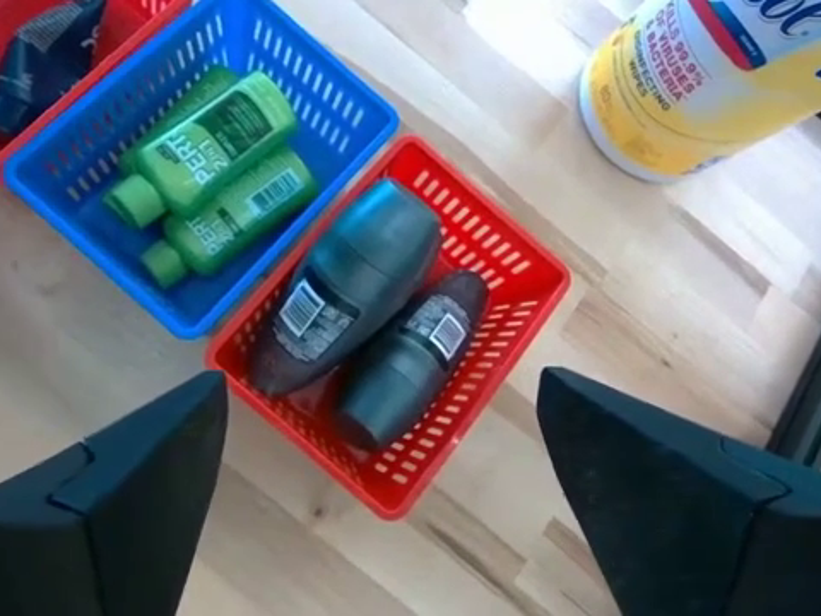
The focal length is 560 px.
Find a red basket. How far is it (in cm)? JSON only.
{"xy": [488, 245], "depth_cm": 29.8}
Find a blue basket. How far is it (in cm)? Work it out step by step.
Pixel: (240, 35)
Edges: (96, 262), (306, 32)
Apparent size = √((306 - 96)² + (262 - 32)²) = 311 px
Actual size ≈ 15.2 cm
Depth = focal length · actual size / apparent size = 560 · 15.2 / 311 = 27.4 cm
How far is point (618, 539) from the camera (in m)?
0.08
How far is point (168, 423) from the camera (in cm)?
8.1
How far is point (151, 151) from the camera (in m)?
0.26
